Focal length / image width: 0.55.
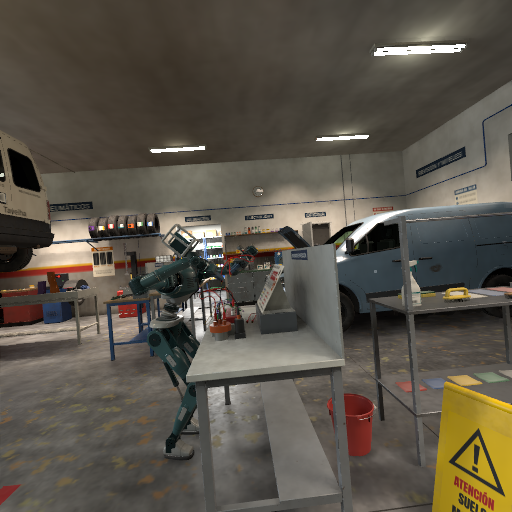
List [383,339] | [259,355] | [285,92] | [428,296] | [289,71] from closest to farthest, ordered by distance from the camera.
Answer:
1. [259,355]
2. [428,296]
3. [383,339]
4. [289,71]
5. [285,92]

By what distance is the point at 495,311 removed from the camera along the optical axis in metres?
4.376

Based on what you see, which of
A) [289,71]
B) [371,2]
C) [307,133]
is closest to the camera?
[371,2]

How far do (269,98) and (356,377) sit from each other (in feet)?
14.559

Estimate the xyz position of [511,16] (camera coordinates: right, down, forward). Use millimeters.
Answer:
(3084, -2891, 3533)

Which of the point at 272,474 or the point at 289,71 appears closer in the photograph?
the point at 272,474

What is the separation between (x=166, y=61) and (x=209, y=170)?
4196mm

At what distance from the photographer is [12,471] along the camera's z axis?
6.134 feet

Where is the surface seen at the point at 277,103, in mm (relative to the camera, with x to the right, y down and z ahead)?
(376, -2670, 5124)

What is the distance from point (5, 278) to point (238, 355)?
9.097 meters

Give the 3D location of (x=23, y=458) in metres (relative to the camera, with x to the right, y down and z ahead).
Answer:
(-1.583, 1.379, 1.993)

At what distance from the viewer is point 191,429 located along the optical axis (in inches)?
83.10

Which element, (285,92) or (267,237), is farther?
(267,237)

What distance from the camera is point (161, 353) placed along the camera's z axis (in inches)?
72.78

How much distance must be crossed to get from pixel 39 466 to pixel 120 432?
49.3cm

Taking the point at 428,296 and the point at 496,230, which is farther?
the point at 496,230

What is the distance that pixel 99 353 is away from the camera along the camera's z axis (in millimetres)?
4308

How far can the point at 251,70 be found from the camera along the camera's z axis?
4.153 meters

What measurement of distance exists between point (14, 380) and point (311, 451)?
12.402 feet

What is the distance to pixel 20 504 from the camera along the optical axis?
159.5cm

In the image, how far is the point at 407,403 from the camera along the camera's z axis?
68.27 inches

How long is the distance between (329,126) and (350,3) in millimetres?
3157

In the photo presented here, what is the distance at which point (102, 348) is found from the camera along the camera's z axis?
4563 millimetres
